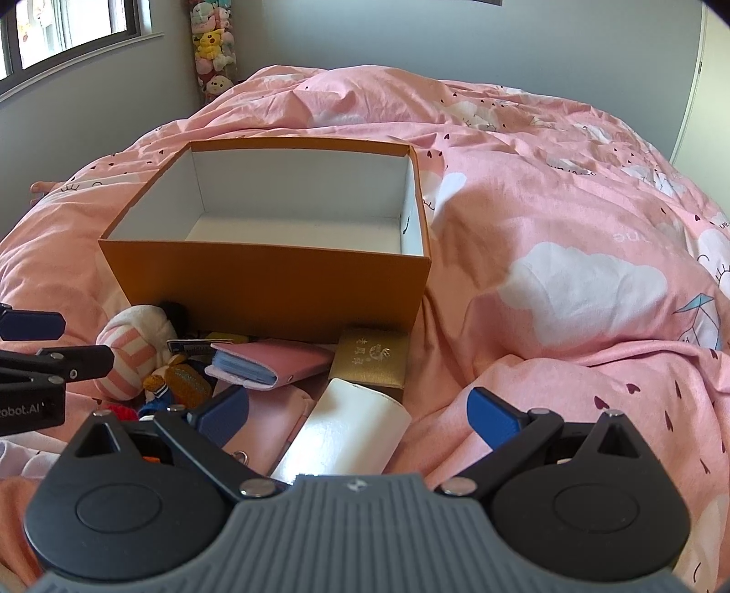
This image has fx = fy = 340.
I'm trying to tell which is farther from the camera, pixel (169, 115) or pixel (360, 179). pixel (169, 115)
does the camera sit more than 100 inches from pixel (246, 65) no
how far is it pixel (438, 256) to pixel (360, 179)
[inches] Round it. 6 inches
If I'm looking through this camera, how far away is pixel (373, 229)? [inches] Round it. 18 inches
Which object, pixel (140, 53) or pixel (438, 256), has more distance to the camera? pixel (140, 53)
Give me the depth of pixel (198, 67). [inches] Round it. 61 inches
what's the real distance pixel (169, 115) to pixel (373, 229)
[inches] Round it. 74 inches
